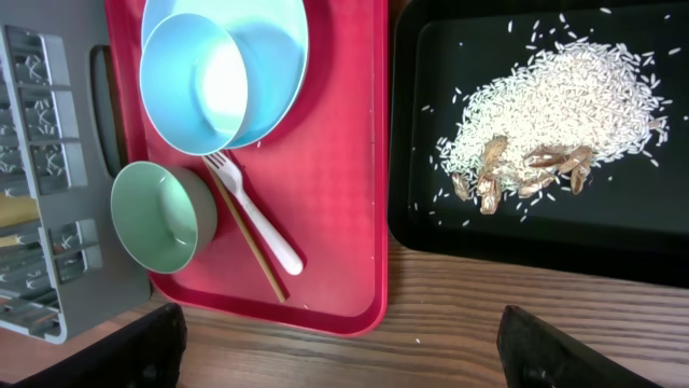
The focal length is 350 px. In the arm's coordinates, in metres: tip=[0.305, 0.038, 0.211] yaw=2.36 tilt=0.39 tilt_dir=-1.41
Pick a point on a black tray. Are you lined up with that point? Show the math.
Black tray: at (610, 232)
Where the gripper would land: (424, 185)
Offset right in the image ≈ 0.138 m
Offset up in the image ≈ -0.026 m
Image right, in the arm's axes = (cos(yaw), sin(yaw)) = (cos(2.36), sin(2.36)) = (-0.710, 0.704)
Image up, in the arm's axes = (-sin(yaw), cos(yaw)) = (-0.704, -0.710)
Move = offset right * image right + offset up * image up = 0.138 * (-0.710, 0.704) + (-0.026) * (-0.704, -0.710) = (-0.080, 0.116) m
New position = tip + move = (0.305, 0.038) + (-0.080, 0.116) = (0.225, 0.154) m
Length of the move = sqrt((-0.080)^2 + 0.116^2) = 0.141 m
Lined up (within 0.02 m)? 0.141 >= 0.02, so no
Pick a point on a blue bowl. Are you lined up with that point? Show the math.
Blue bowl: at (192, 71)
Where the gripper would land: (424, 185)
Offset right in the image ≈ -0.236 m
Offset up in the image ≈ 0.103 m
Image right, in the arm's axes = (cos(yaw), sin(yaw)) = (cos(2.36), sin(2.36)) = (-0.710, 0.704)
Image up, in the arm's axes = (-sin(yaw), cos(yaw)) = (-0.704, -0.710)
Move = offset right * image right + offset up * image up = -0.236 * (-0.710, 0.704) + 0.103 * (-0.704, -0.710) = (0.095, -0.239) m
New position = tip + move = (0.305, 0.038) + (0.095, -0.239) = (0.400, -0.201) m
Length of the move = sqrt(0.095^2 + (-0.239)^2) = 0.257 m
Lined up (within 0.02 m)? 0.257 >= 0.02, so no
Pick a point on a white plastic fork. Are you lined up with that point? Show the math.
White plastic fork: at (219, 162)
Where the gripper would land: (424, 185)
Offset right in the image ≈ -0.209 m
Offset up in the image ≈ 0.012 m
Image right, in the arm's axes = (cos(yaw), sin(yaw)) = (cos(2.36), sin(2.36)) = (-0.710, 0.704)
Image up, in the arm's axes = (-sin(yaw), cos(yaw)) = (-0.704, -0.710)
Move = offset right * image right + offset up * image up = -0.209 * (-0.710, 0.704) + 0.012 * (-0.704, -0.710) = (0.140, -0.156) m
New position = tip + move = (0.305, 0.038) + (0.140, -0.156) = (0.445, -0.118) m
Length of the move = sqrt(0.140^2 + (-0.156)^2) = 0.210 m
Lined up (within 0.02 m)? 0.210 >= 0.02, so no
